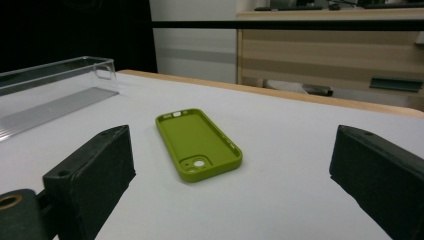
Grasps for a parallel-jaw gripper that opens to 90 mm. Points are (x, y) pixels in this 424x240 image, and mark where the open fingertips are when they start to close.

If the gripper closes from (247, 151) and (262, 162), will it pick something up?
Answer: No

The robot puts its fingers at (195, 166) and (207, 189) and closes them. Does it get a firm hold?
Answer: Yes

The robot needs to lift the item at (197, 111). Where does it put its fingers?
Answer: [[152, 159], [183, 141]]

